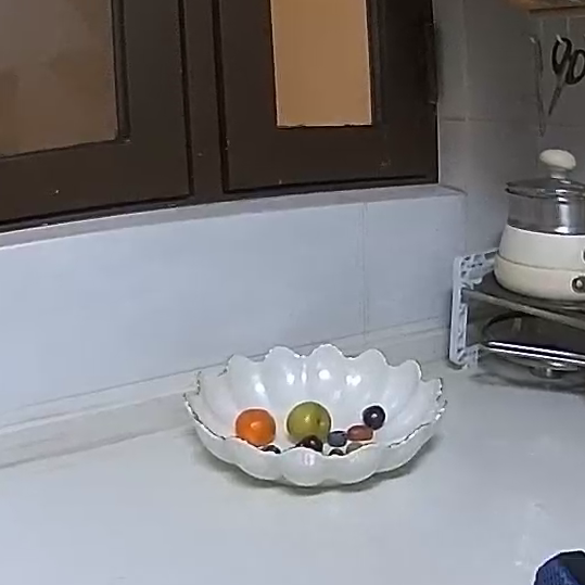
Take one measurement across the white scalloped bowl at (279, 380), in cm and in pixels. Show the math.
Real span ≈ 27.8 cm
Edge pixels: (194, 423), (444, 408)
Apparent span = √((444 − 194)² + (423 − 408)²) = 250 px
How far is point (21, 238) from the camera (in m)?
0.704
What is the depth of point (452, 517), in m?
0.607
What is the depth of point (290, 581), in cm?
53.5
